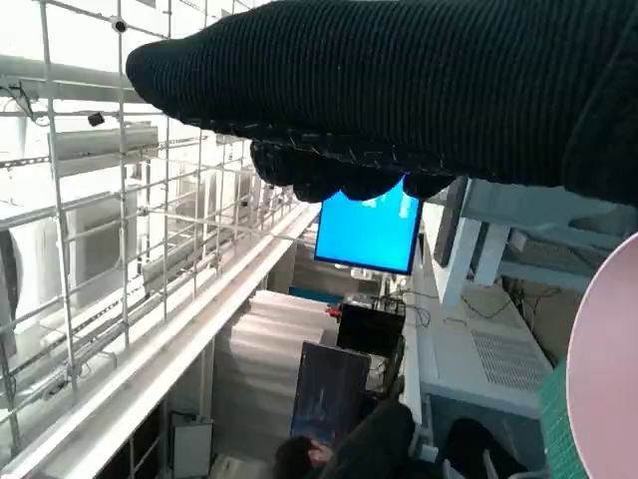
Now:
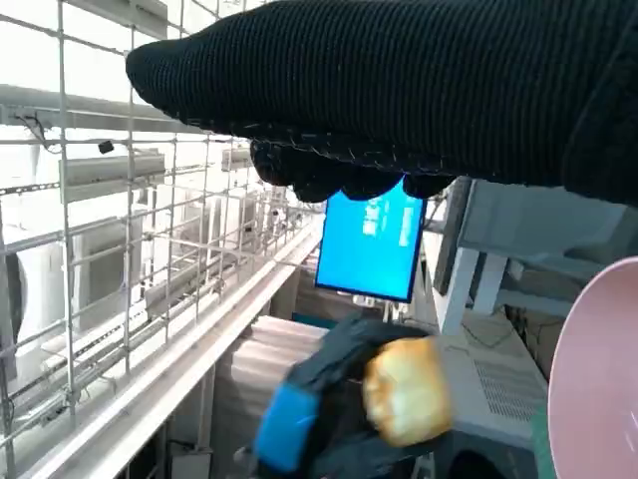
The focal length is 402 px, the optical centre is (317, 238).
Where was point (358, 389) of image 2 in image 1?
moved
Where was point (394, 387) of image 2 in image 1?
moved
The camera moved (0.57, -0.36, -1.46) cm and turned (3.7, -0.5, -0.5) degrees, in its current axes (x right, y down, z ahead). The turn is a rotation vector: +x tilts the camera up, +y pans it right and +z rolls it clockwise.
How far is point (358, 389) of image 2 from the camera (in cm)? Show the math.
In image 1: it moved, so can't triangulate
Depth by eye ≈ 20.4 cm
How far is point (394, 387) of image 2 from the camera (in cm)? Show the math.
In image 1: it moved, so can't triangulate
Depth by eye ≈ 18.4 cm
